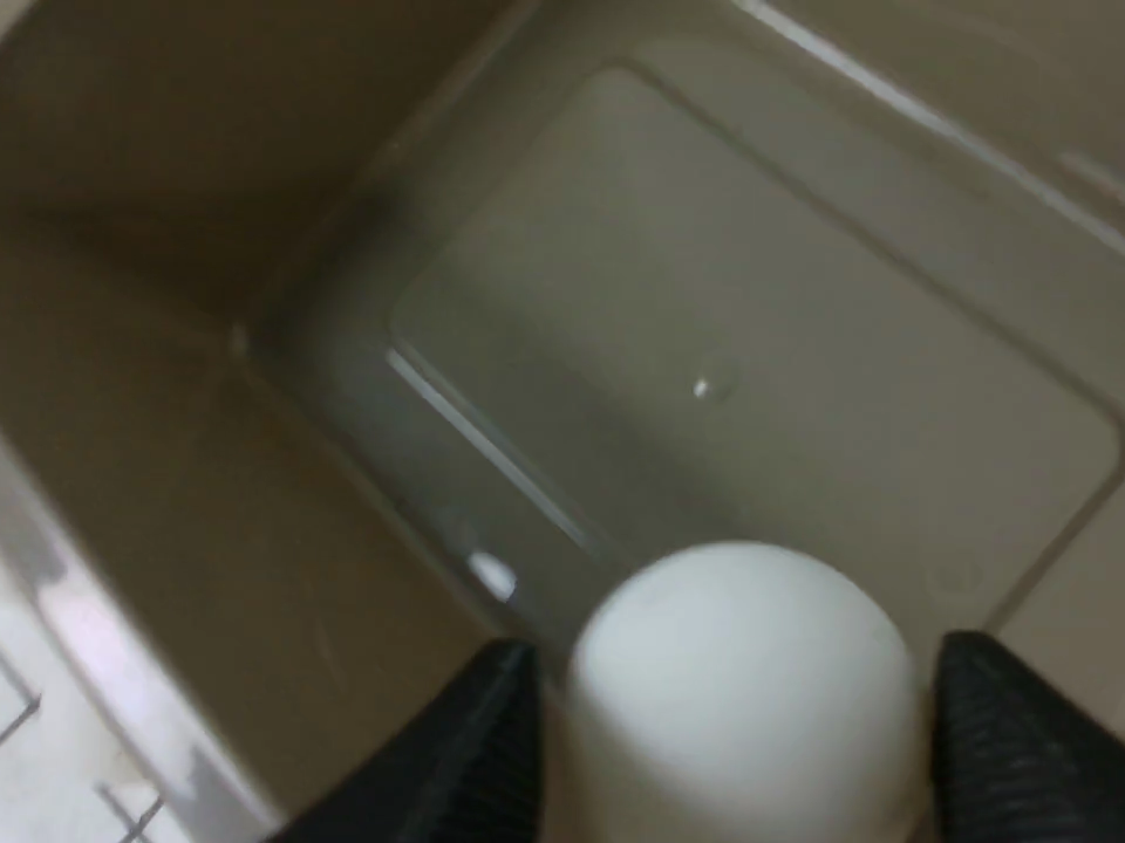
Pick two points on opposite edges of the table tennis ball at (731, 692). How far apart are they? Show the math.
Physical size ≈ 3.7 cm
Opposite edges: (566, 692), (921, 692)
Size in pixels = 921 - 566 = 355 px
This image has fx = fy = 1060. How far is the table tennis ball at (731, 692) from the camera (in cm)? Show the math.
Distance = focal length · physical size / size in pixels = 1060 · 3.7 / 355 = 11.0 cm
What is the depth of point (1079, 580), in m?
0.24
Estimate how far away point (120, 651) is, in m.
0.18
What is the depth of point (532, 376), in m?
0.29
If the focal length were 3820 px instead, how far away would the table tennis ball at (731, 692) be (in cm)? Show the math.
Distance = focal length · physical size / size in pixels = 3820 · 3.7 / 355 = 39.8 cm
